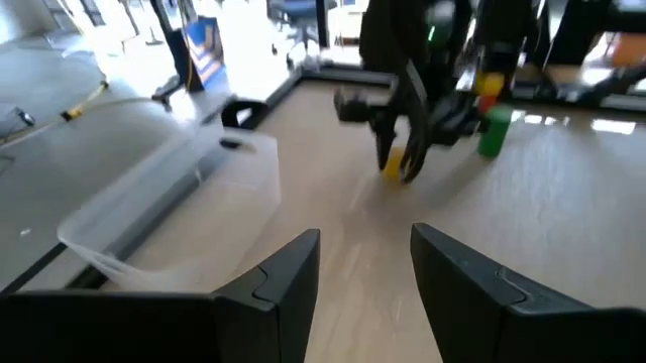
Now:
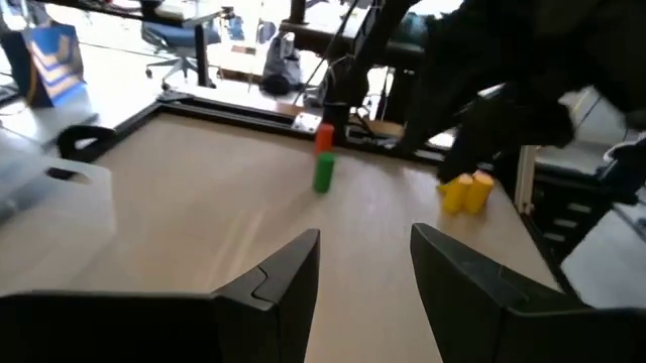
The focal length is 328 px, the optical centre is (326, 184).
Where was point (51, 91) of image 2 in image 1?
[202, 77]
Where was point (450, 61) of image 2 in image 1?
moved
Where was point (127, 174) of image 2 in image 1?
[281, 144]
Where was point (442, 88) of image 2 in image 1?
moved
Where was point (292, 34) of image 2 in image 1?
out of view
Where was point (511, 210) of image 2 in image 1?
out of view
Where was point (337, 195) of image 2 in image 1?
[510, 159]
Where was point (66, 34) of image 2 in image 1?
[209, 25]
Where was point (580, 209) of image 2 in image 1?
out of view
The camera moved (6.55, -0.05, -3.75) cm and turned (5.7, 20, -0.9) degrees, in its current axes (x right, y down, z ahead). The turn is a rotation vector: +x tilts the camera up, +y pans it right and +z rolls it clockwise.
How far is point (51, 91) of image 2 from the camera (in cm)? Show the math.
Match in image 1: (202, 77)
Lens distortion: small
With the camera's turn undone = (202, 77) rotated by (-5.7, -20, 0.9) degrees = (53, 89)
Shift in x = 53 - 51 = 2 px, too small to triangulate
Estimated depth ≈ 230.5 cm
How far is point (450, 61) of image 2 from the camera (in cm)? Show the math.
Match in image 1: it moved, so can't triangulate
Estimated depth ≈ 18.2 cm
